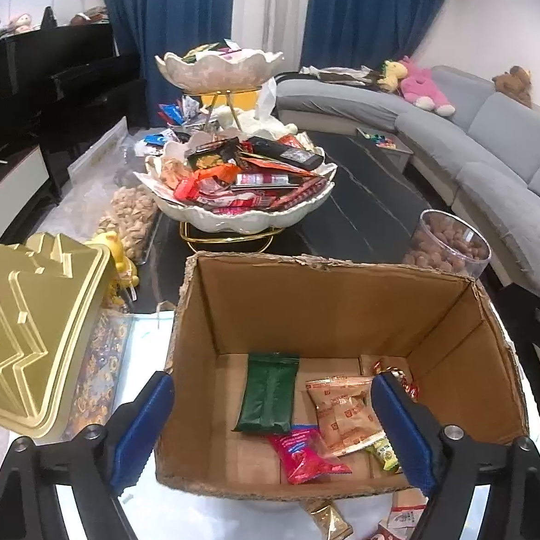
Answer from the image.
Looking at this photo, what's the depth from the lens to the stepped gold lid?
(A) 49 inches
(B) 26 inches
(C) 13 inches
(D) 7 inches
D
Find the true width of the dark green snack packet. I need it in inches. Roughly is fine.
2 inches
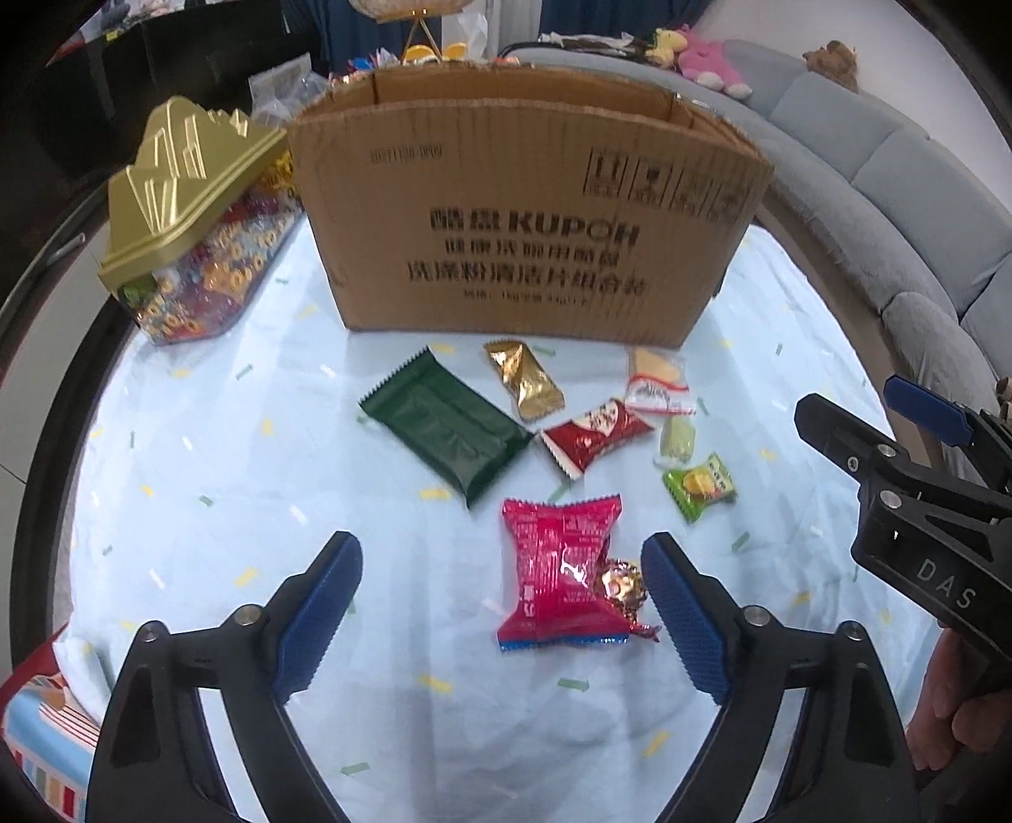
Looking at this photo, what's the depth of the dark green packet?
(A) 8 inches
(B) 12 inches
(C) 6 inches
A
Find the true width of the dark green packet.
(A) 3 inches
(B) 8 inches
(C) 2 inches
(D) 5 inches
C
